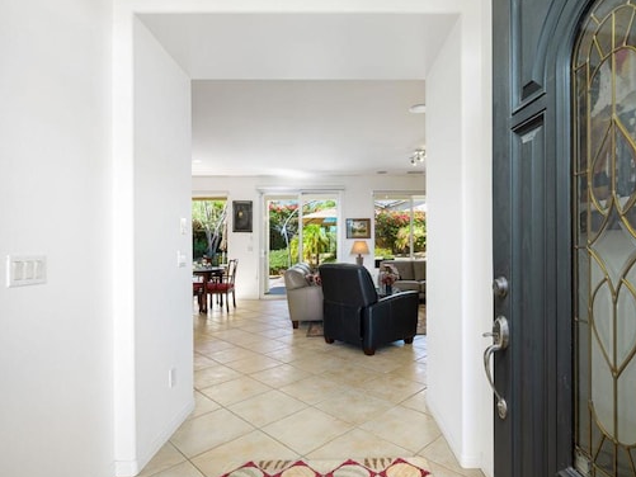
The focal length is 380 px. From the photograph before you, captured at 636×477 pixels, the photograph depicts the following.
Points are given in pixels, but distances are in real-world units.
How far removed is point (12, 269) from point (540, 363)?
1.71 meters

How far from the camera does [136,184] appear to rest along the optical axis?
2.07 meters

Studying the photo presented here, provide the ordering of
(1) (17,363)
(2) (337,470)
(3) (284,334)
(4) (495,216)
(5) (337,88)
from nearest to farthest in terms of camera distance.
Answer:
1. (4) (495,216)
2. (1) (17,363)
3. (2) (337,470)
4. (5) (337,88)
5. (3) (284,334)

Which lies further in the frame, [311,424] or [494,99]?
[311,424]

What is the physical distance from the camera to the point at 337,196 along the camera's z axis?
8386 millimetres

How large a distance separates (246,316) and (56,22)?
205 inches

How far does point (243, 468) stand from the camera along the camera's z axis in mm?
2055

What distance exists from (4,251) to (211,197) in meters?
7.30

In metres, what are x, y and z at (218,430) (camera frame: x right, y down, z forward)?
(-0.63, 1.24, 2.49)

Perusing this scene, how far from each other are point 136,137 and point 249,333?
3.64m

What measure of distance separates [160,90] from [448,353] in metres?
2.30

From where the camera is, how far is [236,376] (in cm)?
352

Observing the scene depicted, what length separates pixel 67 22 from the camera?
175cm

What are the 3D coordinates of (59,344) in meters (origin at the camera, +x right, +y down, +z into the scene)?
(-1.07, 0.44, 1.66)

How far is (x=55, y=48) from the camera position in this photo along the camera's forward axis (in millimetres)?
1669

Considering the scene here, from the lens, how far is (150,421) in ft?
7.14

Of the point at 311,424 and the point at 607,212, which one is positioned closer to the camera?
the point at 607,212

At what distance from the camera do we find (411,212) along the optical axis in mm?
8425

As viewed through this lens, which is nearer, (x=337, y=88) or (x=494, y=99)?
(x=494, y=99)

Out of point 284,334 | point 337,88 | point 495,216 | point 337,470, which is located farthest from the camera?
point 284,334

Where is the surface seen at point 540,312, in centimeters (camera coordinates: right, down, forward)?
(52, 17, 86)

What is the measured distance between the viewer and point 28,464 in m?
1.48

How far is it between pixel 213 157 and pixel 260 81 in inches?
131
